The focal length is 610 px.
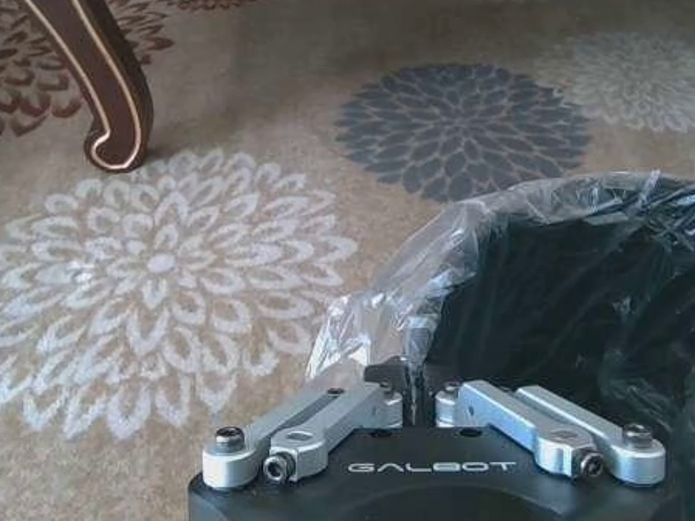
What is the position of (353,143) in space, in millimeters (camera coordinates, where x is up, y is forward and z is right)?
(172, 888, 10)

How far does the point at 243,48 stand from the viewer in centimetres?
110.8

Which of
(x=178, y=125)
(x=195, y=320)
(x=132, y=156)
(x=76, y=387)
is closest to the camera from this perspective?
(x=76, y=387)

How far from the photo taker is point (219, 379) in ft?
2.028

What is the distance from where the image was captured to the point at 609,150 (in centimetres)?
84.8

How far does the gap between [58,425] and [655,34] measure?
1136mm

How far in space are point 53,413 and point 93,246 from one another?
0.754ft

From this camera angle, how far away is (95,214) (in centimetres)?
80.4

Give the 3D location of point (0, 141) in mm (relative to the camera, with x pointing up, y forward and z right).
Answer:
(179, 931, -518)

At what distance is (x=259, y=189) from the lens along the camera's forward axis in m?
0.823

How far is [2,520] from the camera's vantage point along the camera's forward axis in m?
0.532

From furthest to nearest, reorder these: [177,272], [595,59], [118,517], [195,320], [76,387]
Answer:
[595,59]
[177,272]
[195,320]
[76,387]
[118,517]

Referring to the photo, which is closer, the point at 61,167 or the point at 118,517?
the point at 118,517

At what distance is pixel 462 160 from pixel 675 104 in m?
0.378

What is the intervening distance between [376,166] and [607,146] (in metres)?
0.337

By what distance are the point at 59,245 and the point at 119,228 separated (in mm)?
72

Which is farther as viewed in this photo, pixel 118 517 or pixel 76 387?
pixel 76 387

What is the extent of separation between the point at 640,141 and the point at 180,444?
730 mm

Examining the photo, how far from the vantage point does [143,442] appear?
0.575 meters

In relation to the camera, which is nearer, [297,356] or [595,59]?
[297,356]

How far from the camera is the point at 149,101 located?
2.715 feet

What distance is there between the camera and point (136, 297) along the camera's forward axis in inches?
27.55

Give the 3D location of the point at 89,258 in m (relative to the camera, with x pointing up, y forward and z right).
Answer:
(0.002, 0.745, -0.308)
